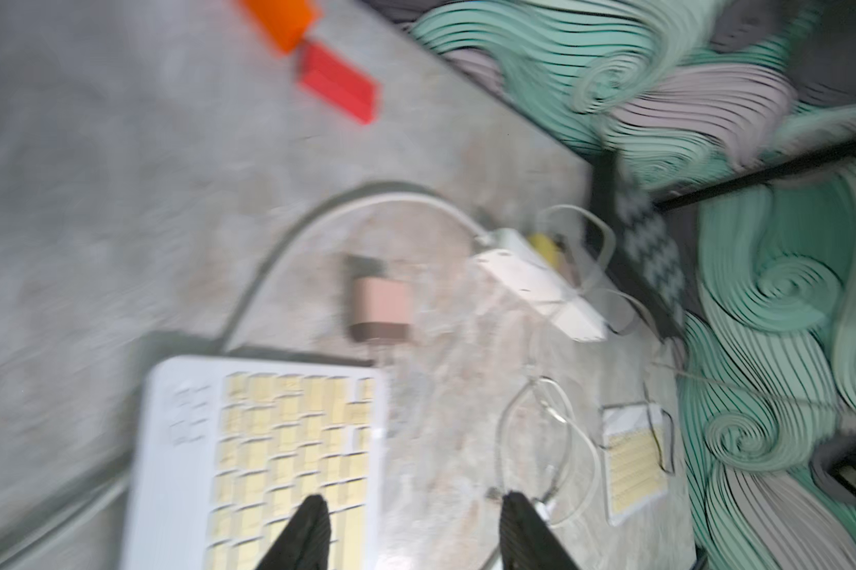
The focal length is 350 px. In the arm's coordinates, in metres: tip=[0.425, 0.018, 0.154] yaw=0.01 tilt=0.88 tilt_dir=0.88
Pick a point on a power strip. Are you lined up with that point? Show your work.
Power strip: at (524, 267)
Going straight down, the gripper lands at: (263, 436)
Gap right in the picture ≈ 0.236 m
Gap up in the picture ≈ 0.135 m
Picture right, in the arm's axes = (cos(yaw), sin(yaw)) = (cos(0.01), sin(0.01)) = (1.000, 0.010)
Picture up, in the arm's axes = (-sin(yaw), cos(yaw)) = (-0.010, 1.000)
Move = gap right * picture right + gap up * picture up = 0.236 * (1.000, 0.010) + 0.135 * (-0.010, 1.000) = (0.235, 0.137) m
Target = tip + move = (0.425, 0.018) + (0.235, 0.137) = (0.660, 0.155) m
Length of the move = sqrt(0.235^2 + 0.137^2) = 0.272 m
Lined up (within 0.02 m)? 0.272 >= 0.02, so no
